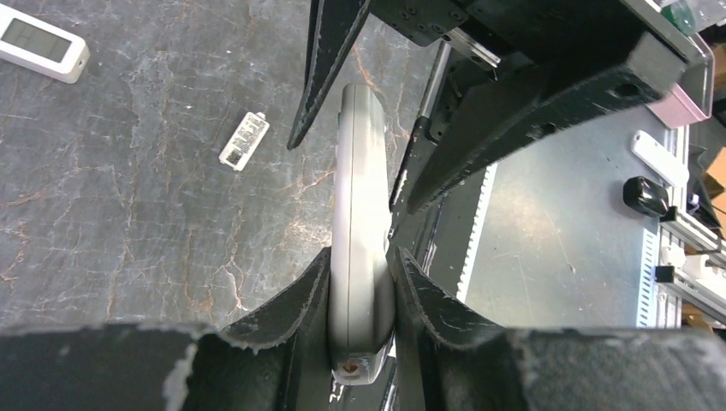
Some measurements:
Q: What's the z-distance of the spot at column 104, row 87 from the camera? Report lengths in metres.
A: Approximately 0.314 m.
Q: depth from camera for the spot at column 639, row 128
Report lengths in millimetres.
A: Approximately 678 mm.
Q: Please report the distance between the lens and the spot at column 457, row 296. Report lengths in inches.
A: Approximately 17.2 in.
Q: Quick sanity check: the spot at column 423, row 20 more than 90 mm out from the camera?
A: Yes.
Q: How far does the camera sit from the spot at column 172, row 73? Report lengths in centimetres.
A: Approximately 34.0 cm.
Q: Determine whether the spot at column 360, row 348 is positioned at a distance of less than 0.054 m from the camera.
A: No.
